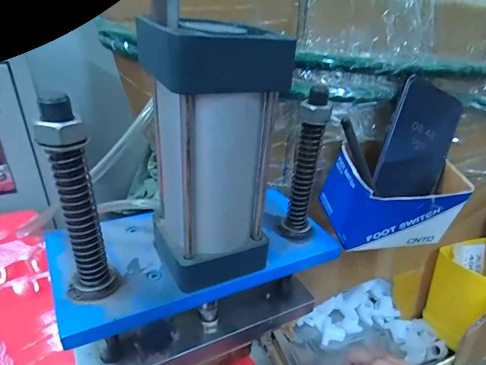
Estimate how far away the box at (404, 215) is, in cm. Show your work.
Opposite edges: (319, 195), (471, 195)
Physical size ≈ 16.0 cm
Apparent size = 471 − 319 = 152 px
Focal length ≈ 350 px
Depth = focal length × physical size ÷ apparent size = 350 × 16.0 ÷ 152 = 36.8 cm
